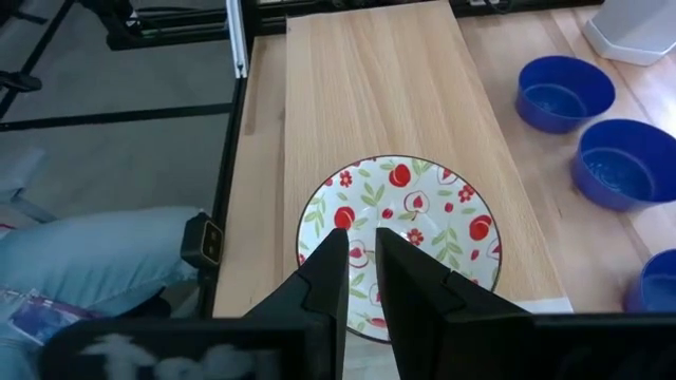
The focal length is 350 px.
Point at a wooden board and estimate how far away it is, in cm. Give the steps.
Pixel: (386, 95)
Edge pixels: (284, 151), (508, 151)
Size in pixels = 508 − 284 = 224 px
Physical size ≈ 19.6 cm
Depth = focal length × physical size ÷ size in pixels = 350 × 19.6 ÷ 224 = 30.6 cm
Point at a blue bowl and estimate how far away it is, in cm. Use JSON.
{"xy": [566, 90], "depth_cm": 50.2}
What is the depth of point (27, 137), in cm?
166.2
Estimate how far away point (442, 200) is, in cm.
23.4
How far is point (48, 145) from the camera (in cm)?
162.6
